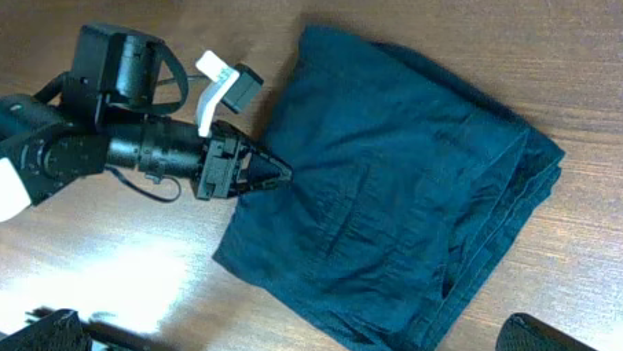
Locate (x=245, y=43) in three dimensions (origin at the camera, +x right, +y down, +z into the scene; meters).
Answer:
(-0.079, -0.159, 0.531)

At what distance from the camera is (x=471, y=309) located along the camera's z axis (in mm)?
436

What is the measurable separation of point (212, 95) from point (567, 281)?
36.3 cm

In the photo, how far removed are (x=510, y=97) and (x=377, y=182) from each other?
14.7 cm

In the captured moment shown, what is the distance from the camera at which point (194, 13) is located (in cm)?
56.0

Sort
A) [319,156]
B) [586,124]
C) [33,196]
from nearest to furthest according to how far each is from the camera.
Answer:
[33,196], [586,124], [319,156]

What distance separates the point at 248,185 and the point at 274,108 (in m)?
0.114

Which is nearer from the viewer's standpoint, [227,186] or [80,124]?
[80,124]

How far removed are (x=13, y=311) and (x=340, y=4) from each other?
69.1cm

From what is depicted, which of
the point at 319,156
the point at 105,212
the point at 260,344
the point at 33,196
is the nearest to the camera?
the point at 33,196

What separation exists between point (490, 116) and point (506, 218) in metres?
0.093

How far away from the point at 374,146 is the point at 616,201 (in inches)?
8.41

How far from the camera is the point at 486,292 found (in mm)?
431

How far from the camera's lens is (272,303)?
51.7 cm

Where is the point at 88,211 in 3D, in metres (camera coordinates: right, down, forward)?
(-0.324, 0.052, 0.632)

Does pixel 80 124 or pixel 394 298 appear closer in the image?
pixel 80 124

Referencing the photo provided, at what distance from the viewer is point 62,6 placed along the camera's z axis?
652 millimetres

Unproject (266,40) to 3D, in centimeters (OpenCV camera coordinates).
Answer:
(-5.4, -15.8, 52.1)

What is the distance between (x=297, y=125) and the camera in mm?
486

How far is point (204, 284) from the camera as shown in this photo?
554mm

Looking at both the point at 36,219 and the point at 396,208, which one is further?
the point at 36,219

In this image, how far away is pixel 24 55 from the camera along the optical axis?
0.688m

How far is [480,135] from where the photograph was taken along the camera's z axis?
0.410 m
